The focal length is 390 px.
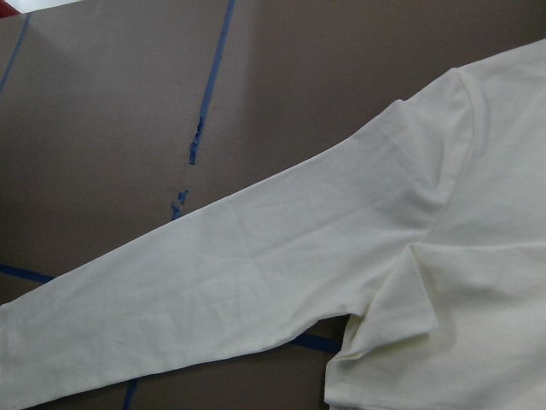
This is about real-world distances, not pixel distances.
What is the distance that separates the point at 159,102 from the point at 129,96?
0.052 meters

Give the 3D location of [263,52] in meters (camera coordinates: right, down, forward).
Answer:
(-0.012, -0.160, 0.417)

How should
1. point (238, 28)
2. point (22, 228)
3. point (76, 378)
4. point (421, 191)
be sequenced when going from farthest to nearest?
1. point (22, 228)
2. point (238, 28)
3. point (76, 378)
4. point (421, 191)

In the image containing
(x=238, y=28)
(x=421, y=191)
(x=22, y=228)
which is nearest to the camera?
(x=421, y=191)

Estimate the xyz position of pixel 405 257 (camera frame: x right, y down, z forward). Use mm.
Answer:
(99, 40, 297)

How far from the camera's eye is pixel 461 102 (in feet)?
1.034

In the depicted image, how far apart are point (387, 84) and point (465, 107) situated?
0.225 feet

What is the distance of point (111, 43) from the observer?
53.0cm

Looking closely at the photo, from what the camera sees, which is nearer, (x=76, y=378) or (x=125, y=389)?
(x=125, y=389)

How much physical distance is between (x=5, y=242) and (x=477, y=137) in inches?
21.17

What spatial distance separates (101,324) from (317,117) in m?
0.293

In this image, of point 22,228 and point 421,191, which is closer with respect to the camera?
point 421,191

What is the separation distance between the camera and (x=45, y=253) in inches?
18.05

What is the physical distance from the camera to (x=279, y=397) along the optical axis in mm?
304

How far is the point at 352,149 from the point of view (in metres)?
0.340

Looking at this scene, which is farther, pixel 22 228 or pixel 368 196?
pixel 22 228

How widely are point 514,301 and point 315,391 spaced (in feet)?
0.502

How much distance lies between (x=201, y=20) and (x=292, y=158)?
23.1cm

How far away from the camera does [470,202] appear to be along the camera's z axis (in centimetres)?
29.0

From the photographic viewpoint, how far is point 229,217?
371 millimetres

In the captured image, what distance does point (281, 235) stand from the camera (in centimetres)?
34.4

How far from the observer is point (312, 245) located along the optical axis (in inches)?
12.98

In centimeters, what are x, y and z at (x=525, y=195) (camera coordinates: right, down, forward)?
(17.7, -0.6, 27.7)
